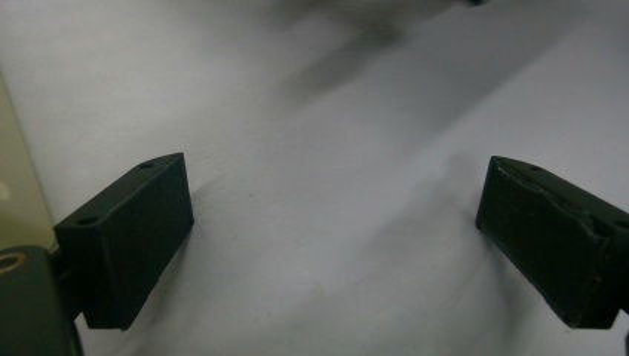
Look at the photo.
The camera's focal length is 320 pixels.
[INFO] the surface at (356, 227) z distance from camera (inches): 3.8
[INFO] deeper of the surface at (303, 217) and the surface at (172, 40): surface at (172, 40)
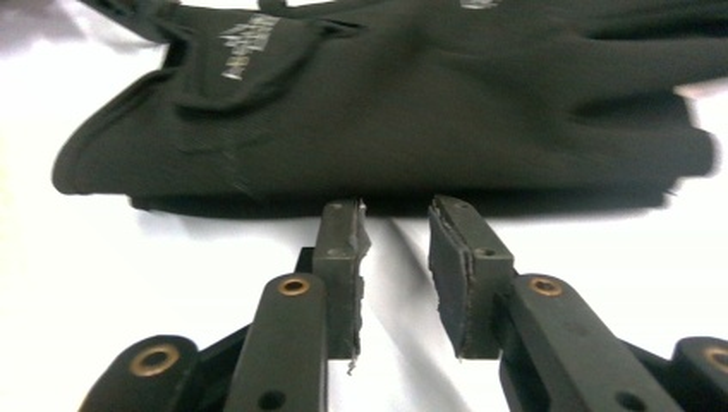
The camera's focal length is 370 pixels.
[INFO] the surface at (42, 282) z distance from camera (inches): 5.4
[INFO] deeper of the surface at (656, 103) and the surface at (612, 175): surface at (656, 103)
